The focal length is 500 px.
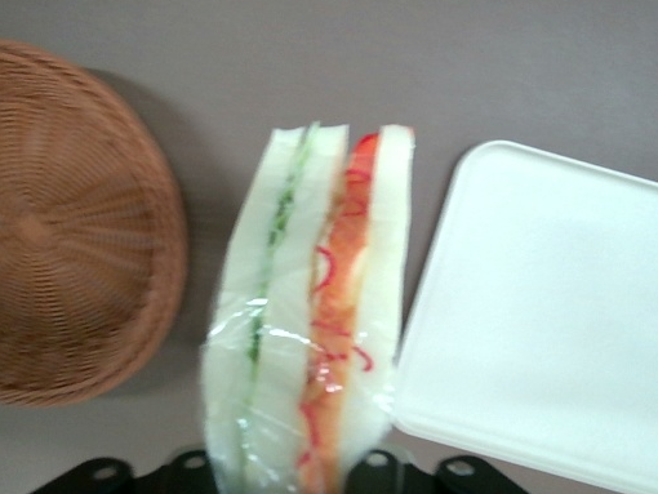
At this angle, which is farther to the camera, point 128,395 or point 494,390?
point 128,395

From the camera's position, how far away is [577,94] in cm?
38.4

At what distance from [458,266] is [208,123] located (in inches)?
9.49

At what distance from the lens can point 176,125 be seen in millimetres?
425

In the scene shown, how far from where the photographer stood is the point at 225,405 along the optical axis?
0.12 meters

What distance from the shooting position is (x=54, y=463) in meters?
0.51

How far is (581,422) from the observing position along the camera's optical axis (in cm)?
43.3

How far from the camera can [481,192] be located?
0.40 metres

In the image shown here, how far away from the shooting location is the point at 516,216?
1.328 ft

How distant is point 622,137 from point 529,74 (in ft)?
0.29

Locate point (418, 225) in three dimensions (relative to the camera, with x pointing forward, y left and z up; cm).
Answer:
(41.9, -7.6, 1.8)

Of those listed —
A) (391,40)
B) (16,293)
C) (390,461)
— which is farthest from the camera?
(16,293)

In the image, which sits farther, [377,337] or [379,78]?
[379,78]

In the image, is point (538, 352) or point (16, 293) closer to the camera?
point (538, 352)

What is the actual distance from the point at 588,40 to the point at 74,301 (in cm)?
48.0

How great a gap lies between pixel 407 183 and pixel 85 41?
14.77 inches

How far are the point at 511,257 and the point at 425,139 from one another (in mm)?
121

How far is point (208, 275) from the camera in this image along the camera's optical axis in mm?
449

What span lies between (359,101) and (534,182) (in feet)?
0.51

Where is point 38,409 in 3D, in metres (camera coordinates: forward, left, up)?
(0.498, 0.285, -0.160)

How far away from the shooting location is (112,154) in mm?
424

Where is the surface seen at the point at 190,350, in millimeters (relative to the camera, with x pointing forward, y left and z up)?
(466, 128, -96)

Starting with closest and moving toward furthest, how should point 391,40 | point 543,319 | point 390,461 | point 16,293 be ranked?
1. point 390,461
2. point 391,40
3. point 543,319
4. point 16,293
